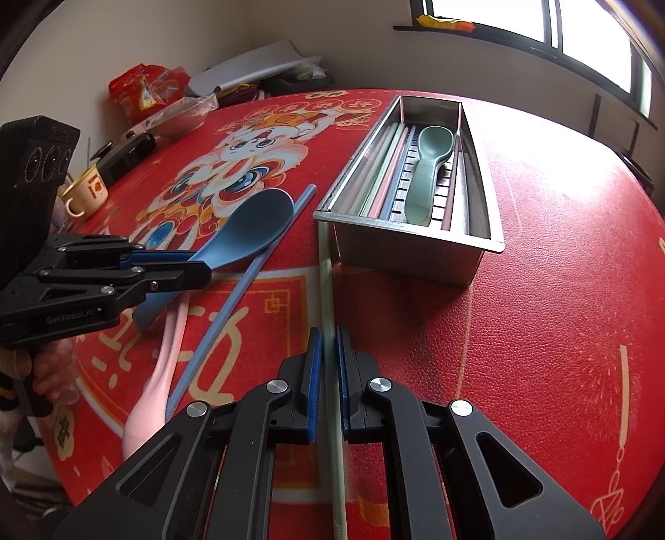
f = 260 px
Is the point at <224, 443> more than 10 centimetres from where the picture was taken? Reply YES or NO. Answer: NO.
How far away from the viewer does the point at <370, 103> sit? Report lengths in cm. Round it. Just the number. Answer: 38
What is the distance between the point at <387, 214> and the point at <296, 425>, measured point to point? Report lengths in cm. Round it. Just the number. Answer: 15
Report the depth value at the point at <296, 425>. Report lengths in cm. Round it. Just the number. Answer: 7
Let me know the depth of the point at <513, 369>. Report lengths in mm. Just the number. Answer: 100
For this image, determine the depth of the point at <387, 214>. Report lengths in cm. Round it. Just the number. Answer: 18
